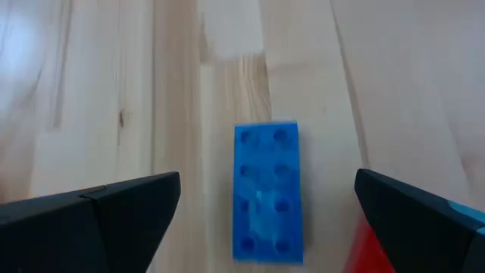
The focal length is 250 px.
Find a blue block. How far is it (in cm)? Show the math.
Pixel: (266, 189)
Endpoints: (233, 193), (300, 193)
Size in the image = 300 - 233 = 67 px
Physical size ~ 3.1 cm
Depth = focal length * physical size / size in the image = 250 * 3.1 / 67 = 11.6 cm
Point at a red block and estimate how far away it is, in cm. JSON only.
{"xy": [370, 246], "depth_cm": 11.4}
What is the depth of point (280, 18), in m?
0.152
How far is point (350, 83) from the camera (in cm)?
13.3
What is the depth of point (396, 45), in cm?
13.2
